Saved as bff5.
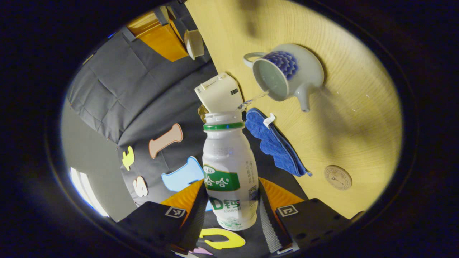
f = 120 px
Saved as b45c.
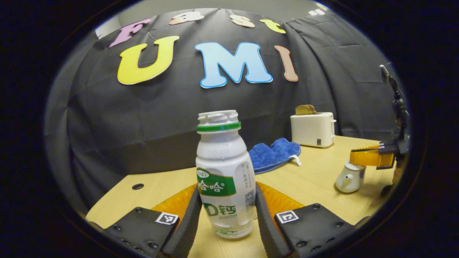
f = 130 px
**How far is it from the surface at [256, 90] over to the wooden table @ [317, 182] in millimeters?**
~501 mm

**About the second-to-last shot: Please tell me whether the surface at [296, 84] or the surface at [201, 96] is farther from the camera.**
The surface at [201, 96]

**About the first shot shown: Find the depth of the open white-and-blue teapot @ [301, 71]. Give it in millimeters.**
~94 mm

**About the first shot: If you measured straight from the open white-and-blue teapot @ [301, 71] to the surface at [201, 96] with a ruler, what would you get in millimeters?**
~381 mm

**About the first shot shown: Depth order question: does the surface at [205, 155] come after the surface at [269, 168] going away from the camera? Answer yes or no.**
No

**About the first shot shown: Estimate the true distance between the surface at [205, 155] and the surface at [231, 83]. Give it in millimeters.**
~398 mm

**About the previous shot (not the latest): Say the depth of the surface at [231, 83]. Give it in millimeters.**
~416 mm

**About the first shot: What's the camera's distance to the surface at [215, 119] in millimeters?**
~96 mm

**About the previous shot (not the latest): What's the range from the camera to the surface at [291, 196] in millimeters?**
~81 mm

